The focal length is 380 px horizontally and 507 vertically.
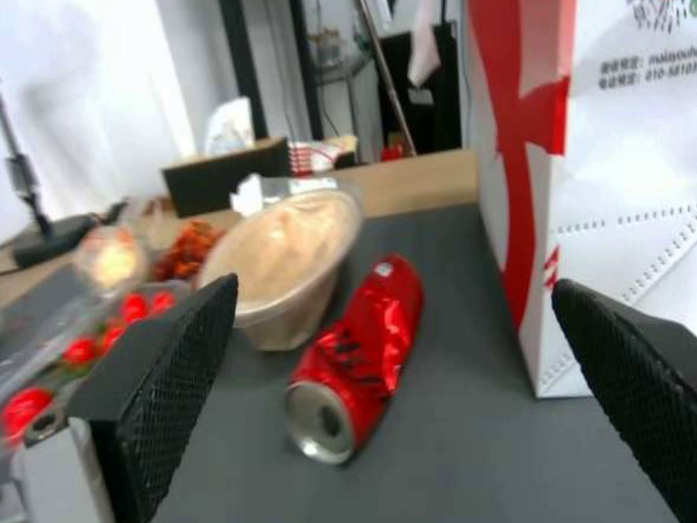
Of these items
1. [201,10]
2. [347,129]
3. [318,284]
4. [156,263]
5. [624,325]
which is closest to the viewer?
[624,325]

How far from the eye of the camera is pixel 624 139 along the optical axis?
0.194 m

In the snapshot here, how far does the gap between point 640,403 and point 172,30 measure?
92.1 centimetres

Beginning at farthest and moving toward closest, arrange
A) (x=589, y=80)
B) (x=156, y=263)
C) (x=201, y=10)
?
1. (x=201, y=10)
2. (x=156, y=263)
3. (x=589, y=80)

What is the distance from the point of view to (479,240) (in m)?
0.446

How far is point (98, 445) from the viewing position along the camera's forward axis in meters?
0.071

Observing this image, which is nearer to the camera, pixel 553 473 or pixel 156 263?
pixel 553 473

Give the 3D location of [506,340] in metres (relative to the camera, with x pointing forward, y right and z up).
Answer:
(0.309, 0.130, -0.049)

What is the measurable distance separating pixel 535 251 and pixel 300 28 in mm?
1297

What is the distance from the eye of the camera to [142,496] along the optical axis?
0.075m

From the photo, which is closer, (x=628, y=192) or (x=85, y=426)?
(x=85, y=426)

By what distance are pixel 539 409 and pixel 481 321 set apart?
0.294ft

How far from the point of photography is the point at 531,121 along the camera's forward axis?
0.222 meters

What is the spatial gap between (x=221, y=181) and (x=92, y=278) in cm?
28.4

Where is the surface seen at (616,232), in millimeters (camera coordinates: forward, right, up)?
(209, 151, 12)

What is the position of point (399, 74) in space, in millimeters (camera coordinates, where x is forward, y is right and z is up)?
(2641, 353, 965)

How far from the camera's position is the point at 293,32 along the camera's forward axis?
1345 millimetres

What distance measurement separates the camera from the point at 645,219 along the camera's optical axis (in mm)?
205

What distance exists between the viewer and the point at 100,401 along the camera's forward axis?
0.074m

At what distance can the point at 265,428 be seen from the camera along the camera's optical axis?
0.299m

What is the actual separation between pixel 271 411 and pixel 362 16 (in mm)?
2544

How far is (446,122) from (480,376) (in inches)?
93.72
